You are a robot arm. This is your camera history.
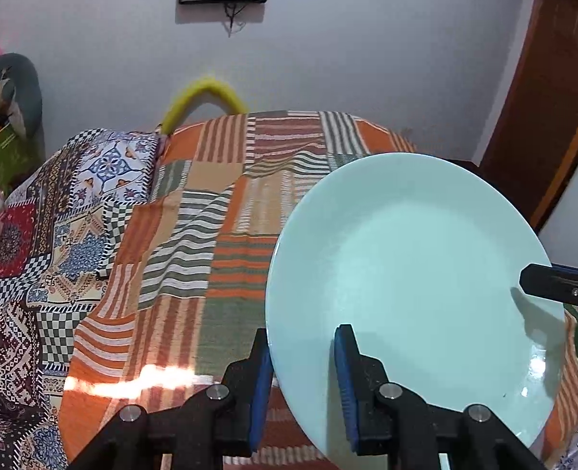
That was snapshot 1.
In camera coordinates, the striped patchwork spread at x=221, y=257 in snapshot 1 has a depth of 38.9 cm.
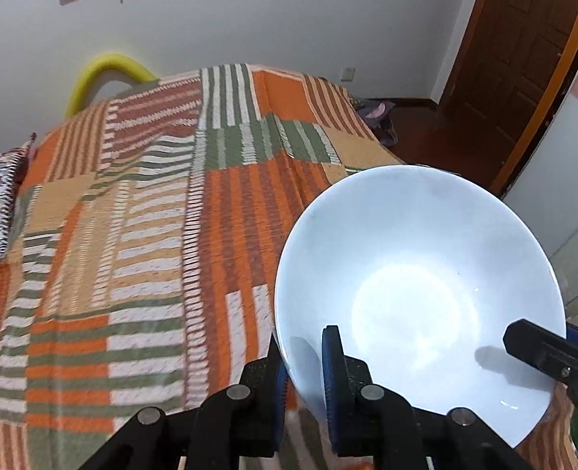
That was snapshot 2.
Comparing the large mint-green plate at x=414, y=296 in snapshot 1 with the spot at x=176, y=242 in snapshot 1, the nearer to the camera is the large mint-green plate at x=414, y=296 in snapshot 1.
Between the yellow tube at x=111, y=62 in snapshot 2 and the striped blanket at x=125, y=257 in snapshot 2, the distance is 113.0 cm.
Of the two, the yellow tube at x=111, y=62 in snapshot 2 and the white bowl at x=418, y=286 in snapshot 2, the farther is the yellow tube.
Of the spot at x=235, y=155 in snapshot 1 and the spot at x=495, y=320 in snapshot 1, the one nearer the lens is the spot at x=495, y=320 in snapshot 1.
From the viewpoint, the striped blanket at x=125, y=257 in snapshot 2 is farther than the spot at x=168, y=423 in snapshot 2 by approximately 21.1 cm.
